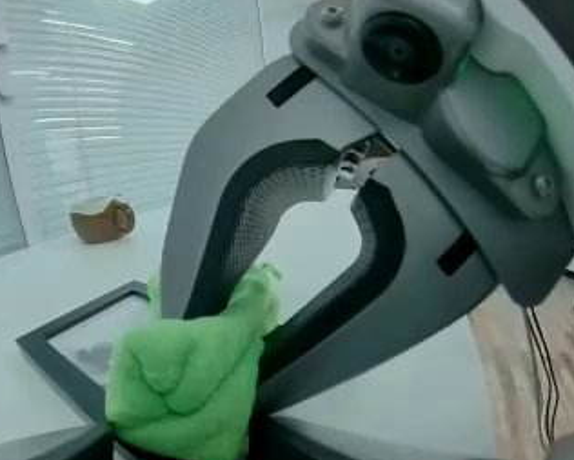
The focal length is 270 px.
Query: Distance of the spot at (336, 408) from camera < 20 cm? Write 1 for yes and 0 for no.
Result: 1
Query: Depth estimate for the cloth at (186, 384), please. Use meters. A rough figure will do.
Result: about 0.08 m
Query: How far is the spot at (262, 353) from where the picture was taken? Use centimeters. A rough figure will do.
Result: about 11 cm
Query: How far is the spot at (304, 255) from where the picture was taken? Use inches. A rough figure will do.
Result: about 13 in
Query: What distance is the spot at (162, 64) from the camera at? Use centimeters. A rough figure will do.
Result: about 63 cm
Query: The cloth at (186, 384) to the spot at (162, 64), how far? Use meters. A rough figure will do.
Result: about 0.79 m
